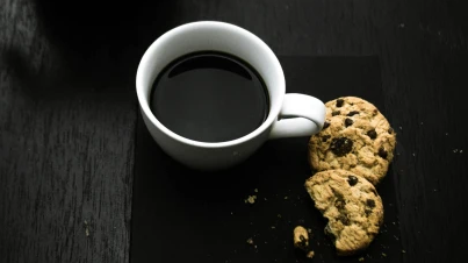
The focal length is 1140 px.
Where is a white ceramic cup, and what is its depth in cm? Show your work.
Pixel: (247, 51)
Endpoints: (141, 61), (317, 130)
Size in pixels = √((317 − 141)² + (130 − 61)²) = 189 px
Physical size ≈ 11.3 cm
Depth = focal length × physical size / size in pixels = 1140 × 11.3 / 189 = 68.2 cm
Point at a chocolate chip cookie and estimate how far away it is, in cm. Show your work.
Pixel: (353, 140)
Endpoints: (323, 128), (393, 154)
Size in pixels = √((393 − 323)² + (154 − 128)²) = 75 px
Physical size ≈ 4.6 cm
Depth = focal length × physical size / size in pixels = 1140 × 4.6 / 75 = 69.9 cm
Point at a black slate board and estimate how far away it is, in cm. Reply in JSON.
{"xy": [224, 219], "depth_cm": 68.8}
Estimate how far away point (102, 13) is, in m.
0.808
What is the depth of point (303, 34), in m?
0.800
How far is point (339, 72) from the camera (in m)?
0.742
